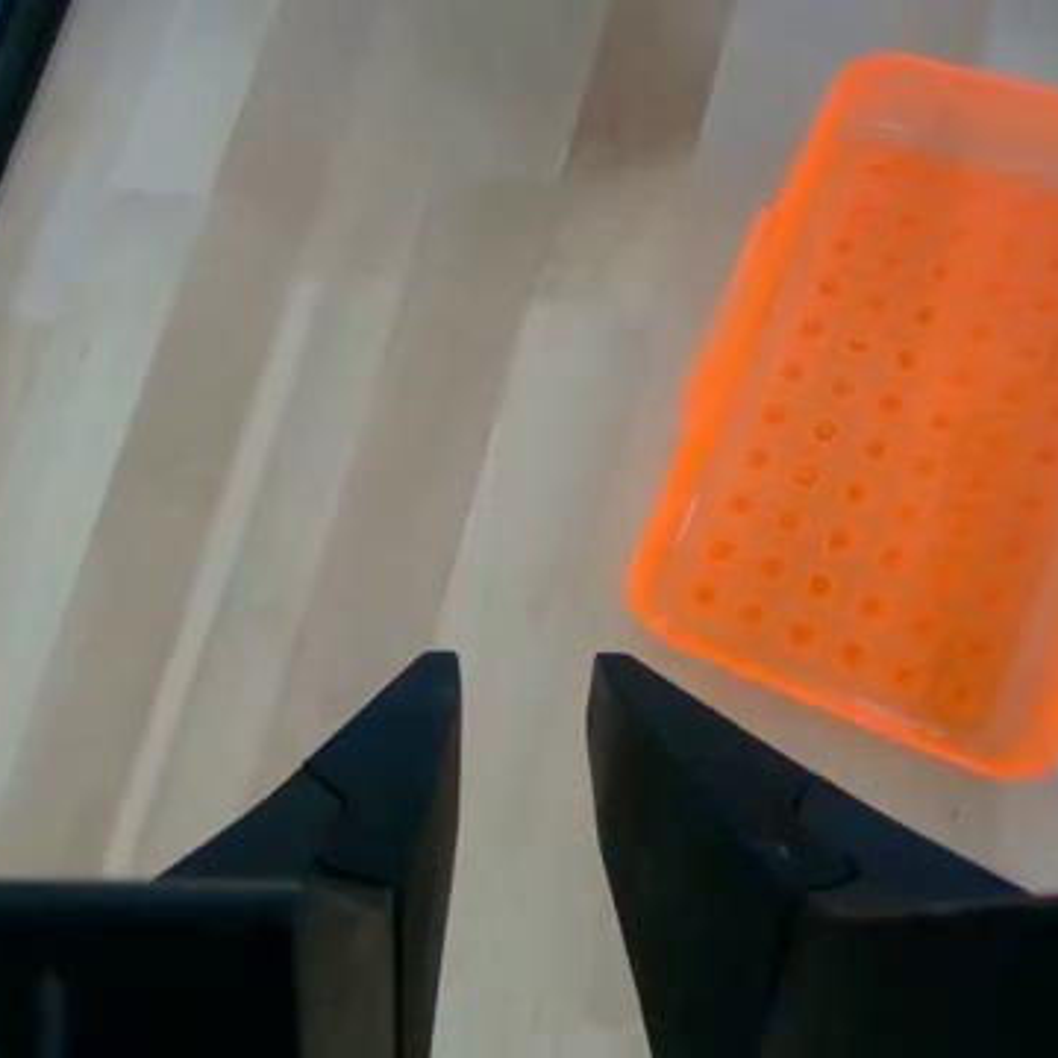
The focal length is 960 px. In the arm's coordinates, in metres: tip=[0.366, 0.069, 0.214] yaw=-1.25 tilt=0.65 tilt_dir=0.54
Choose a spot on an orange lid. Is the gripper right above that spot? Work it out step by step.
Orange lid: at (944, 392)
Where the gripper would land: (580, 777)
Offset right in the image ~ 0.127 m
Offset up in the image ~ 0.124 m
Image right, in the arm's axes = (cos(yaw), sin(yaw)) = (cos(-1.25), sin(-1.25)) = (0.315, -0.949)
Image up, in the arm's axes = (-sin(yaw), cos(yaw)) = (0.949, 0.315)
Move = offset right * image right + offset up * image up = 0.127 * (0.315, -0.949) + 0.124 * (0.949, 0.315) = (0.158, -0.081) m
New position = tip + move = (0.366, 0.069) + (0.158, -0.081) = (0.524, -0.012) m
Distance to move = sqrt(0.158**2 + (-0.081)**2) = 0.178 m
Lined up (within 0.02 m)? 0.178 >= 0.02, so no
